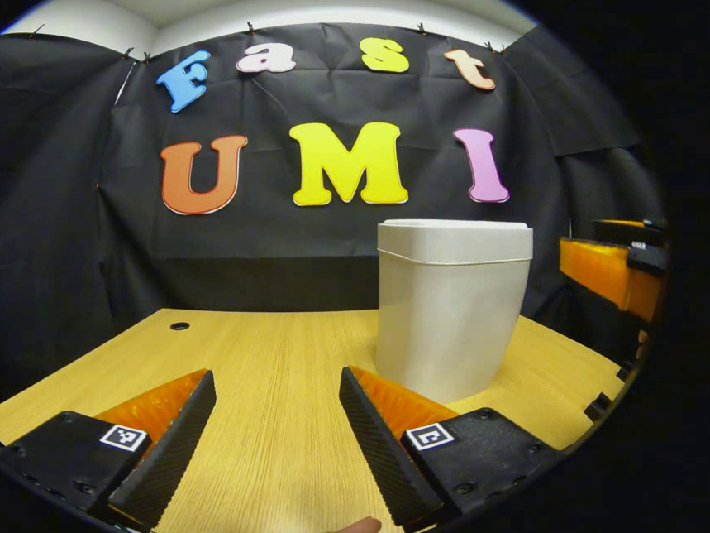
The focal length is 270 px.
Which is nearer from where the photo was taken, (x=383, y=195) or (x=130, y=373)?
(x=130, y=373)

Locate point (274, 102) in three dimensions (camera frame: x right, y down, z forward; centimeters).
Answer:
(-21.8, -61.5, 68.3)

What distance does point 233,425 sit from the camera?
9.73 inches

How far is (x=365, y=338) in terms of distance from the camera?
1.840 ft

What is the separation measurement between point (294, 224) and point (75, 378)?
67.0 cm

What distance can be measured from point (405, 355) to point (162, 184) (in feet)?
2.698

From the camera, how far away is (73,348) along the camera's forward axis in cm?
40.7

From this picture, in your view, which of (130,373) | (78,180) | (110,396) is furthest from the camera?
(78,180)

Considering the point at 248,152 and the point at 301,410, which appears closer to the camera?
the point at 301,410

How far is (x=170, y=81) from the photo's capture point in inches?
22.43

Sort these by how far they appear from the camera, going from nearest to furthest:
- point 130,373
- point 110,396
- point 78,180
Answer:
point 110,396 < point 130,373 < point 78,180

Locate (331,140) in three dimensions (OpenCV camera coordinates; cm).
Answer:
(-4.8, -43.6, 72.6)

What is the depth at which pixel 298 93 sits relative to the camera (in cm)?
70.0

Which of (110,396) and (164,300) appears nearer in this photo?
(110,396)

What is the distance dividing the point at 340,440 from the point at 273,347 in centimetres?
28.5

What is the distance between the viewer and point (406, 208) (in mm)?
764

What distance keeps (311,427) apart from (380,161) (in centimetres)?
76.5

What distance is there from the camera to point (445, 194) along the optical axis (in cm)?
76.7

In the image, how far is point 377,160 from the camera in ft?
2.455

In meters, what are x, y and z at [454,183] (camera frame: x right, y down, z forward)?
(0.330, -0.289, 0.765)

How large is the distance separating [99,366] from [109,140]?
87.4cm

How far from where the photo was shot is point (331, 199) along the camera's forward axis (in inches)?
28.86

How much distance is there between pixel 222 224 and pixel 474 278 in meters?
0.655
